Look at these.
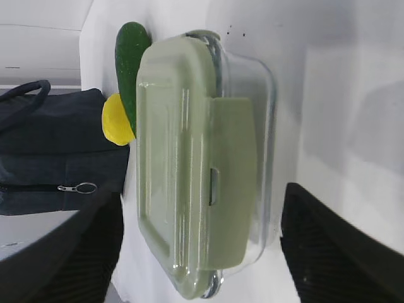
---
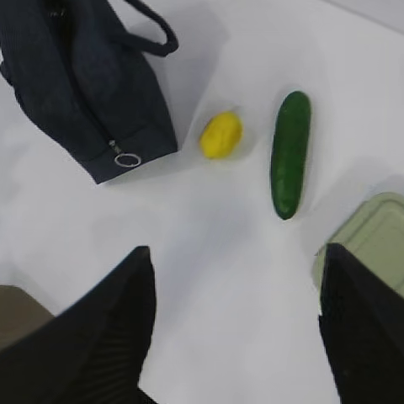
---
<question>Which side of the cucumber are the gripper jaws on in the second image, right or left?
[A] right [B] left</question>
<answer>B</answer>
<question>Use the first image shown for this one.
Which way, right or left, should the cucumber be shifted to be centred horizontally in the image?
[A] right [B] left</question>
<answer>A</answer>
